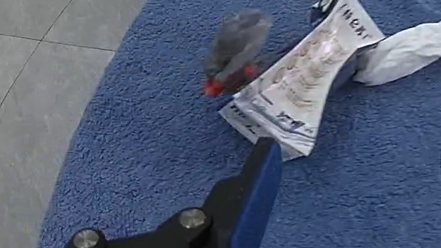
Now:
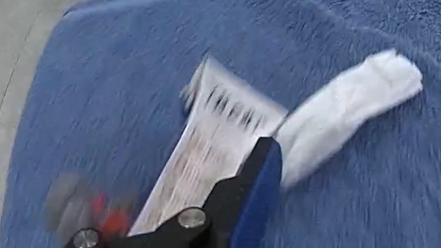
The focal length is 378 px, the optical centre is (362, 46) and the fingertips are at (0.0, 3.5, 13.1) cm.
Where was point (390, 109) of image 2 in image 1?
out of view
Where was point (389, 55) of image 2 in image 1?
out of view
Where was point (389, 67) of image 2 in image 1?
out of view
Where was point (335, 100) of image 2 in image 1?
[418, 37]
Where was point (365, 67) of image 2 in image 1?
[440, 25]
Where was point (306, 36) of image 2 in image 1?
[395, 5]
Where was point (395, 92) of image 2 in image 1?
out of view
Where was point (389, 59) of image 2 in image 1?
out of view
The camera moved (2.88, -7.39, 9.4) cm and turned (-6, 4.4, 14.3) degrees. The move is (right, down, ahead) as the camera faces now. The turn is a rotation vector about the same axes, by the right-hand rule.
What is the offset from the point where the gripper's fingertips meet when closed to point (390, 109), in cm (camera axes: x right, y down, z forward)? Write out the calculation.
In image 1: out of view, so can't triangulate
Depth ≈ 23.1 cm
Right of the camera = (x - centre x) * depth / focal length = (390 - 362) * 23.1 / 378 = 1.7 cm
Down from the camera = (y - centre y) * depth / focal length = (109 - 46) * 23.1 / 378 = 3.9 cm
Offset = (right, down, depth) - fingertips = (1.7, 3.9, 23.1) - (0.0, 3.5, 13.1) = (1.7, 0.4, 10.0) cm
Between the fingers? no
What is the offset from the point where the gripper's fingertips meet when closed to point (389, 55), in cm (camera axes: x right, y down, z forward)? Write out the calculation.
In image 1: out of view, so can't triangulate
Depth ≈ 22.2 cm
Right of the camera = (x - centre x) * depth / focal length = (389 - 362) * 22.2 / 378 = 1.6 cm
Down from the camera = (y - centre y) * depth / focal length = (55 - 46) * 22.2 / 378 = 0.5 cm
Offset = (right, down, depth) - fingertips = (1.6, 0.5, 22.2) - (0.0, 3.5, 13.1) = (1.6, -3.0, 9.1) cm
Between the fingers? no
